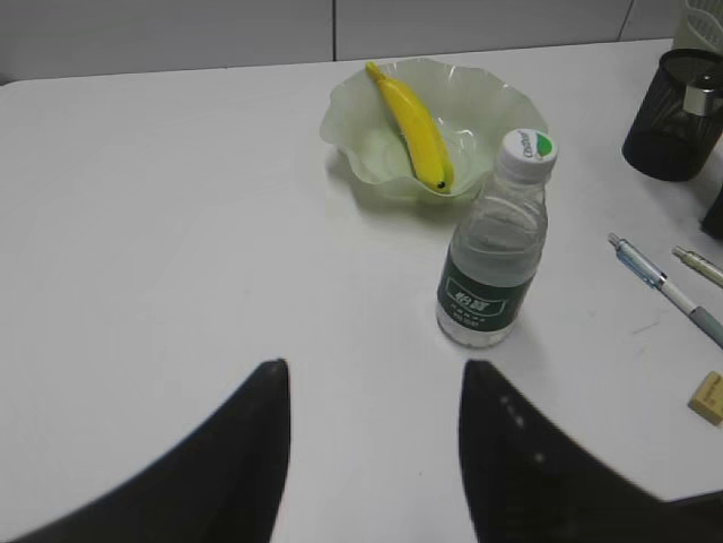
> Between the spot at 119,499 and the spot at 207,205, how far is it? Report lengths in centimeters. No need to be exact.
46 cm
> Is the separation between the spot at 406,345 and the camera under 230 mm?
no
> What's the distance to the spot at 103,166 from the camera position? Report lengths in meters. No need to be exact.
0.54 m
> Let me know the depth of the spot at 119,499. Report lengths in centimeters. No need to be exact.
7 cm
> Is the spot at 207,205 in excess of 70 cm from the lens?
no
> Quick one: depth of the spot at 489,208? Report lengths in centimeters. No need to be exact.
33 cm
